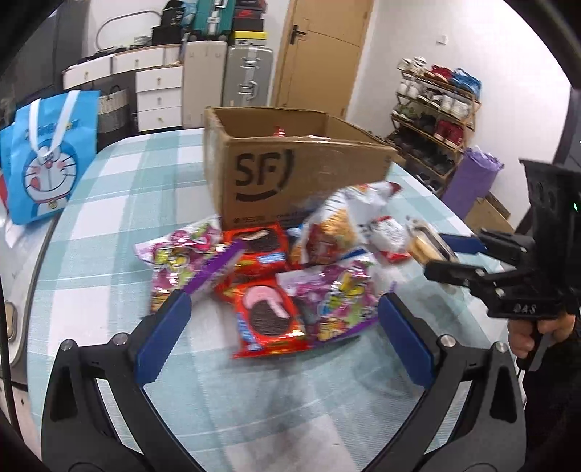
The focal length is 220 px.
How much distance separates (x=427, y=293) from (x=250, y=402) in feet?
0.714

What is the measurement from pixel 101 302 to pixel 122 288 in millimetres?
28

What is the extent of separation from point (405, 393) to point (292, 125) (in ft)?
1.191

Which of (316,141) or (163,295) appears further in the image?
(316,141)

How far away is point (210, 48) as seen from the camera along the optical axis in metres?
1.192

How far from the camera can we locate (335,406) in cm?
12.1

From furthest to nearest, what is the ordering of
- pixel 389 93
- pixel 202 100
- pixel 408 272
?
pixel 389 93, pixel 202 100, pixel 408 272

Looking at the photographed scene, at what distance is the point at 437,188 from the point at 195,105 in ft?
6.570

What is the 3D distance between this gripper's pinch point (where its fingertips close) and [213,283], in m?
0.059

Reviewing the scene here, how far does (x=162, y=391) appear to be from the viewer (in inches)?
4.25

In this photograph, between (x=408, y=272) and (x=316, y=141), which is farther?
(x=408, y=272)

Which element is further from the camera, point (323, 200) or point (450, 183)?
point (450, 183)

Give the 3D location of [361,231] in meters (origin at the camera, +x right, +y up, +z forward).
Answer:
(0.064, -0.004, 0.177)

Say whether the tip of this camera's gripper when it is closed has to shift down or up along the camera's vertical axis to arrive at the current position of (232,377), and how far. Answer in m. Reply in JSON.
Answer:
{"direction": "down", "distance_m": 0.073}

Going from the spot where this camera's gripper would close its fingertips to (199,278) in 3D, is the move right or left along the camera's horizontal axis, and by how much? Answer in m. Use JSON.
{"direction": "left", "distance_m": 0.058}

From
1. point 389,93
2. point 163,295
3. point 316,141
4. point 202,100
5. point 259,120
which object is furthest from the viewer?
point 389,93

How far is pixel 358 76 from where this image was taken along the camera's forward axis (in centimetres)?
237.8

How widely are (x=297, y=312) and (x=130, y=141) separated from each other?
50.9 centimetres

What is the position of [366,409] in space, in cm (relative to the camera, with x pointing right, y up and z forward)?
(6.3, -13.9, 11.8)

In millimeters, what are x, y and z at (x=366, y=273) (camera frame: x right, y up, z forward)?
(63, -36, 159)

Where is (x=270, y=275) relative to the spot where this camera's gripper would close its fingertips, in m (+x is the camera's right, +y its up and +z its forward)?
(-0.011, -0.006, 0.054)

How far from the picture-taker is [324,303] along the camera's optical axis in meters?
0.148

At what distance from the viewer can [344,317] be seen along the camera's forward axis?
0.140 meters

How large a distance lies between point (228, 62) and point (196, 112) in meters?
0.477

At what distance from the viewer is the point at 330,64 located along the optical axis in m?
2.166

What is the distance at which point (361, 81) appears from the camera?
2.411 m

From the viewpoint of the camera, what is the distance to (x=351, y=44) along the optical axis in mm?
2028
